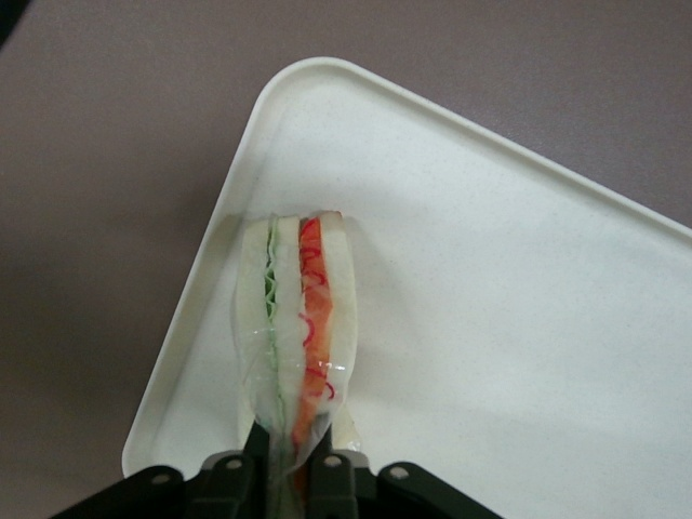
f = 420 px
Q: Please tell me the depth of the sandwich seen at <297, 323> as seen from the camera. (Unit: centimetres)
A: Maybe 15 centimetres.
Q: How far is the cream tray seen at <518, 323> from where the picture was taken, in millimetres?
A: It's roughly 216 millimetres from the lens.
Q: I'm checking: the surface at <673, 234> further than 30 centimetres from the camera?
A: No.
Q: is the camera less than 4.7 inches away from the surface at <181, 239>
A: No.
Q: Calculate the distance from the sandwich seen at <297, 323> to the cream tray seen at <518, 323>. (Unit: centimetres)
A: Close to 12 centimetres.
